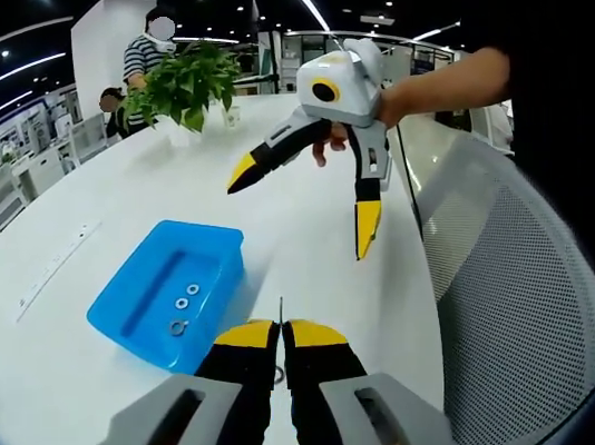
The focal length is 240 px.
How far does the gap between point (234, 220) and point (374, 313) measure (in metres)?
0.245

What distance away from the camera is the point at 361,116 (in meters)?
0.195

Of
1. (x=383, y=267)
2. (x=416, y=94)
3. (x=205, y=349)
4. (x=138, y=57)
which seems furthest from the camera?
(x=138, y=57)

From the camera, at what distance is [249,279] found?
0.880ft

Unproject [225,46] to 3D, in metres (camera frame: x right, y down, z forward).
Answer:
(-1.586, -4.104, 4.152)

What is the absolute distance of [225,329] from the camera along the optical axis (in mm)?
214

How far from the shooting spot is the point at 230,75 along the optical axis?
565 millimetres

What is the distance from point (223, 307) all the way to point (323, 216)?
20.7 cm

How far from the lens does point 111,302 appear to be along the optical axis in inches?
7.17

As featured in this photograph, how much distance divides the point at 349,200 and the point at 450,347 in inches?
11.20

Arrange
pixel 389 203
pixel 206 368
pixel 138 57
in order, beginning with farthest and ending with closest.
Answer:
pixel 138 57 → pixel 389 203 → pixel 206 368

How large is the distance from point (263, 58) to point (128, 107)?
1.543m

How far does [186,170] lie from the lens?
1.707ft

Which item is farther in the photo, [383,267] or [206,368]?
[383,267]

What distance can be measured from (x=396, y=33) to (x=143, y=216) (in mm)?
6731

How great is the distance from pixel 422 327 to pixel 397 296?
1.95 inches

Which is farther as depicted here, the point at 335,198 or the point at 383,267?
the point at 335,198

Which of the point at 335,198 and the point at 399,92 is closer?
the point at 399,92

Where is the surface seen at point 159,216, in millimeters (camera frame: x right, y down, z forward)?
(-245, -10, 370)

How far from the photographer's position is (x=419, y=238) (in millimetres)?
319

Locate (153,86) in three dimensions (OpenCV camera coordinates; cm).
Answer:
(-40.0, -38.6, 49.0)

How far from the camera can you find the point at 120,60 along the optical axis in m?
1.823

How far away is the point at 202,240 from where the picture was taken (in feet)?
0.895
